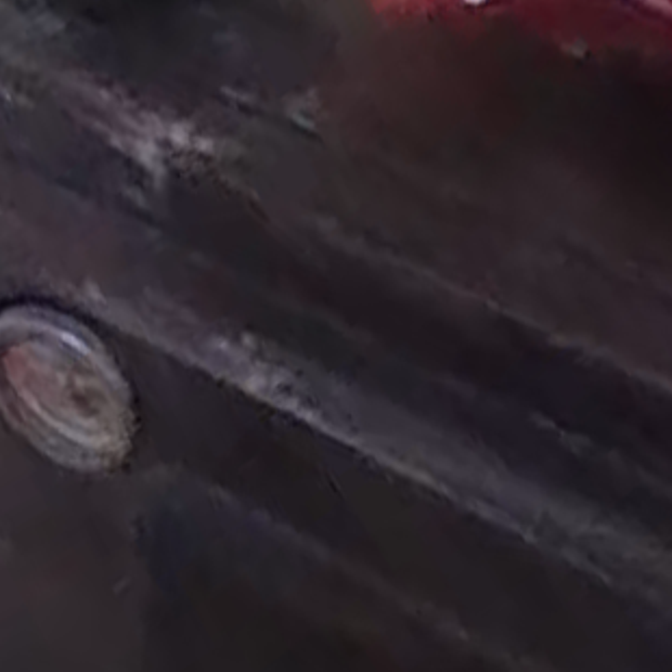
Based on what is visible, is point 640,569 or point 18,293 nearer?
point 640,569

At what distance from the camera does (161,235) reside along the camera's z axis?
661 mm

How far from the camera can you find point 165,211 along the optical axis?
655 millimetres

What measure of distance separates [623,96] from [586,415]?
150 millimetres

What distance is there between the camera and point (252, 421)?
761 mm

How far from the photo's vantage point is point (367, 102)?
0.700m

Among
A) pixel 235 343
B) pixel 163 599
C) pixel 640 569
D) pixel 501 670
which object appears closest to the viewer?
pixel 640 569

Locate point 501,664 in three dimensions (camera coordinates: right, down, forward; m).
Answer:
(0.073, 0.144, 0.746)

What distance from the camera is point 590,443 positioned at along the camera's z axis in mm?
604

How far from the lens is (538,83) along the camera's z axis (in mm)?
698

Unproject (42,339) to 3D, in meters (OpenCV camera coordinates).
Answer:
(-0.121, 0.001, 0.702)

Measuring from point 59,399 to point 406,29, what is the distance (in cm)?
21.2

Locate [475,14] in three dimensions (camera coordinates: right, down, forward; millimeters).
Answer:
(56, -130, 706)

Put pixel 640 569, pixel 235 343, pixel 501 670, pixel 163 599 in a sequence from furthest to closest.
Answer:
pixel 163 599
pixel 501 670
pixel 235 343
pixel 640 569

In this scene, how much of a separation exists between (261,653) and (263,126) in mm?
280

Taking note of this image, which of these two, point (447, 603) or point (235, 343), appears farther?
point (447, 603)

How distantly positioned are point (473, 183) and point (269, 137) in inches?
3.24

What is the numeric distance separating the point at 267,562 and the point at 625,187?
0.257m

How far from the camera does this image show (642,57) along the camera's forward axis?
0.687m

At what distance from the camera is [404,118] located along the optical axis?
2.293 ft

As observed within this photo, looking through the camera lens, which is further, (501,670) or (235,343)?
(501,670)

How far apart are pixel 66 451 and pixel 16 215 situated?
0.367 feet

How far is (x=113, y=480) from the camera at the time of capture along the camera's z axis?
2.535 ft
